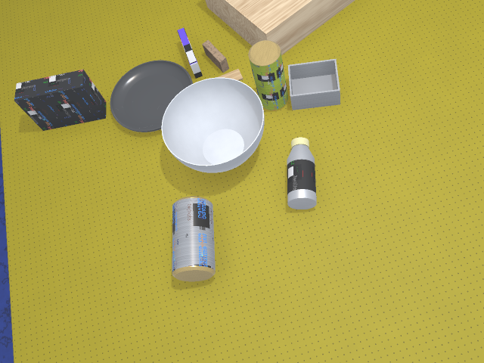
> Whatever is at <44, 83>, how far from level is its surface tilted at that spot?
0 deg.
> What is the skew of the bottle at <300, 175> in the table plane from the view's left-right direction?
89 deg.
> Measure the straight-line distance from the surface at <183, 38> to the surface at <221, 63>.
10 cm.
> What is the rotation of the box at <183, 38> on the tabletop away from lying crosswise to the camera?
71 deg.
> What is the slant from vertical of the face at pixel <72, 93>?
0 deg.
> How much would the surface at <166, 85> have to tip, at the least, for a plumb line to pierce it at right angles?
0 deg.
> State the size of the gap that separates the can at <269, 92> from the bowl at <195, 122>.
2 cm.
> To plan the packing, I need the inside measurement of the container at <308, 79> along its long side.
8 cm.
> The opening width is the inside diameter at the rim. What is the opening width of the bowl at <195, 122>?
17 cm.
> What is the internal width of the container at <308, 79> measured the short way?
6 cm.
